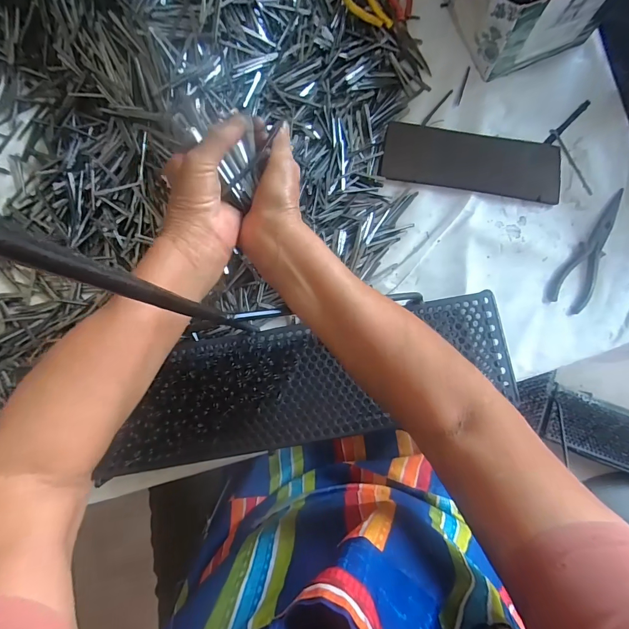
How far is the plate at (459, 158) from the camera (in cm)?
53.9
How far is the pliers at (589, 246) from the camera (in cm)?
53.3
